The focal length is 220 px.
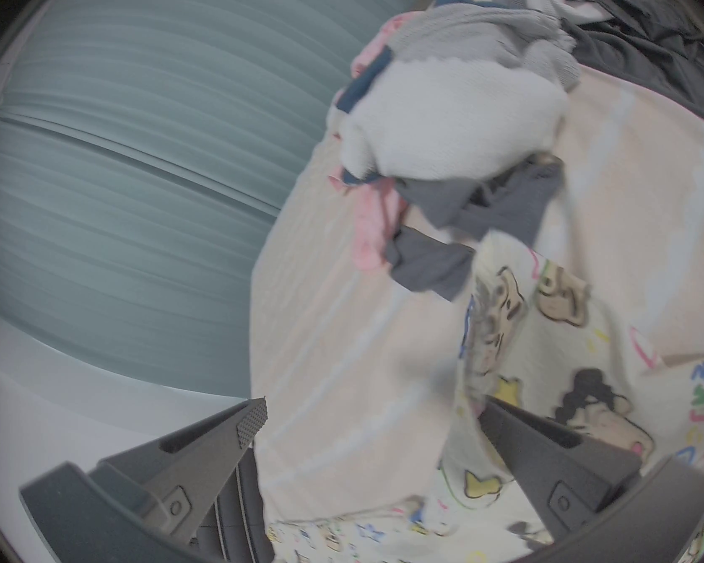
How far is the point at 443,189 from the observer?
0.121 meters

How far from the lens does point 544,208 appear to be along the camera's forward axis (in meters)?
0.106

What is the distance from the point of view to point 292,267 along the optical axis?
48.9 centimetres

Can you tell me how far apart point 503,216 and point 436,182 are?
4.9cm

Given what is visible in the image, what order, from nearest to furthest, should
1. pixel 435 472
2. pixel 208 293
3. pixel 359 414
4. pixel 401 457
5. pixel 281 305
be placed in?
pixel 435 472 < pixel 401 457 < pixel 359 414 < pixel 281 305 < pixel 208 293

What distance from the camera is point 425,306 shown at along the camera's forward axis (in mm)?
168

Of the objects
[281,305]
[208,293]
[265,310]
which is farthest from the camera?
[208,293]

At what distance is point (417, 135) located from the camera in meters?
0.115

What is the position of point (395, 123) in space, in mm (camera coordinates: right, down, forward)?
(27, -102, 120)

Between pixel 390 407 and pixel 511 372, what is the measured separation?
10.4cm

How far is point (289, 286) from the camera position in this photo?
1.508 feet

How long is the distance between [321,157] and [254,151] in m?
0.529

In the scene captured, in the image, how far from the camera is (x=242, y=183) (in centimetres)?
96.7

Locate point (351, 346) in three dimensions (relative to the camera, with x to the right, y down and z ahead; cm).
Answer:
(-0.1, 7.0, 22.9)

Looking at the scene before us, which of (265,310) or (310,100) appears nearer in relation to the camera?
(265,310)

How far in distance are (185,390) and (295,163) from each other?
1.885 meters

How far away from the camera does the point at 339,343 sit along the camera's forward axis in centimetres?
24.8

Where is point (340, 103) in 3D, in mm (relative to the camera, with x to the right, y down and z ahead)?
(-16, -206, 212)

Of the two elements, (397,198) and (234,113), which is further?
(234,113)

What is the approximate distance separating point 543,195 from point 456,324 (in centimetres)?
10.6

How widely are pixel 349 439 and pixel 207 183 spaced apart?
46.26 inches

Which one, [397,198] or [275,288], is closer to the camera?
[397,198]

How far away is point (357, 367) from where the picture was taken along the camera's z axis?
0.687ft
